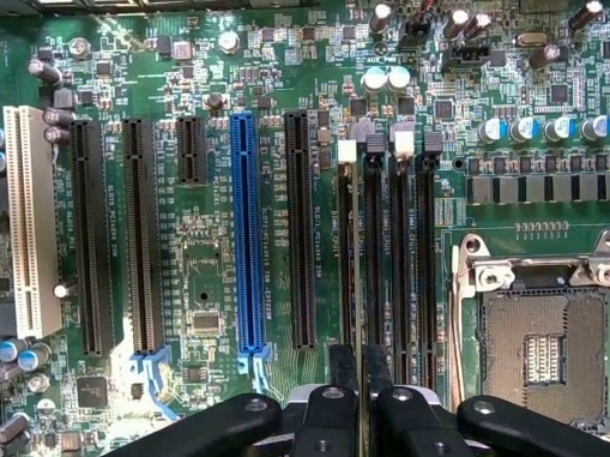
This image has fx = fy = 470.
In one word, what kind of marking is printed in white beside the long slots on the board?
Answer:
Text
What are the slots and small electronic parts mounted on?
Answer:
They are mounted on a green circuit board.
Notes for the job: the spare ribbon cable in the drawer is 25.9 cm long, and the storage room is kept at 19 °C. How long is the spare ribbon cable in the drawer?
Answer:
The spare ribbon cable is 25.9 cm long.
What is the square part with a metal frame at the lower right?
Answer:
A processor socket
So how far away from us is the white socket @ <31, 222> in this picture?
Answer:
That's 17.3 centimeters.
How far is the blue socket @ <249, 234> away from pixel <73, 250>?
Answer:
It's about 7.1 centimeters.
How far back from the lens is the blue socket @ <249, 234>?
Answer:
About 18.0 centimeters from the camera.
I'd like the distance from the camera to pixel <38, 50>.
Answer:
Roughly 18.4 centimeters from the viewpoint.
